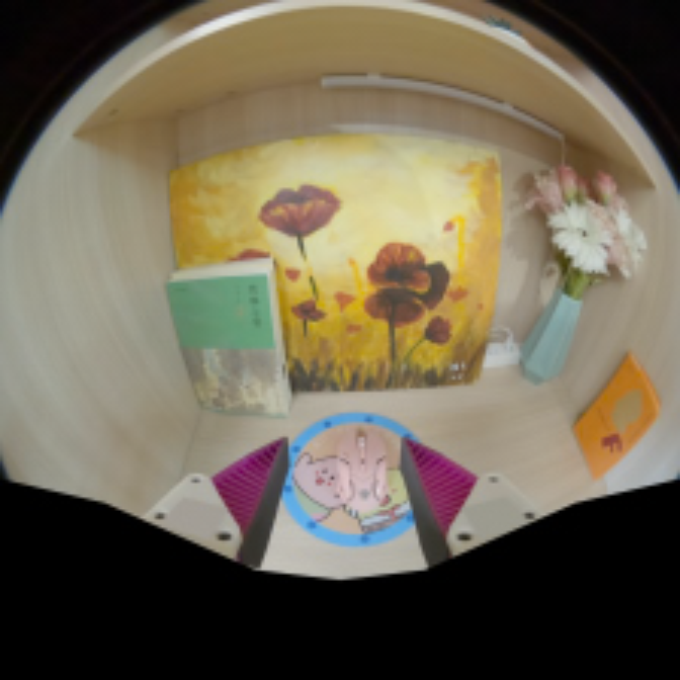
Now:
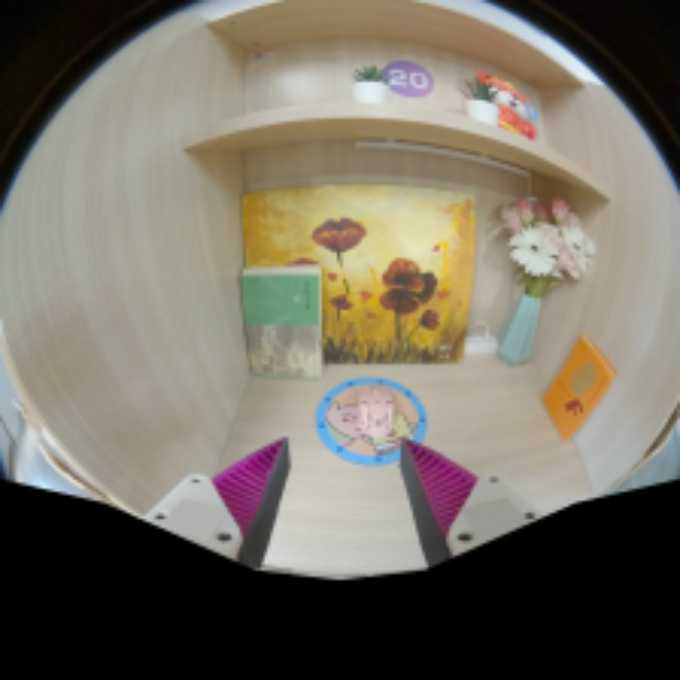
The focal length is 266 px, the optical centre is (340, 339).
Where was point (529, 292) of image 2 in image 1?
[569, 292]
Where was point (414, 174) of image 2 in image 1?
[410, 123]
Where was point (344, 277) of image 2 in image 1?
[310, 274]
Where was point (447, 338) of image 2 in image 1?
[462, 354]
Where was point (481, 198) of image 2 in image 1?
[505, 160]
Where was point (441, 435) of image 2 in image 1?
hidden
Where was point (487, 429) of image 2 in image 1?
[511, 481]
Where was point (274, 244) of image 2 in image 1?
[209, 233]
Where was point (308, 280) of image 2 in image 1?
[253, 283]
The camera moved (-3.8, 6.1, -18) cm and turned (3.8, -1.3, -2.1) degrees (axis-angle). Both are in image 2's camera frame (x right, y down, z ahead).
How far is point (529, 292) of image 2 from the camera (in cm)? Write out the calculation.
Same point in image 1: (569, 292)
Lens distortion: too large to triangulate
Depth ≈ 48.2 cm
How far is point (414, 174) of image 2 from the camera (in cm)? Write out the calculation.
Same point in image 1: (410, 123)
Lens distortion: too large to triangulate
Depth ≈ 47.6 cm
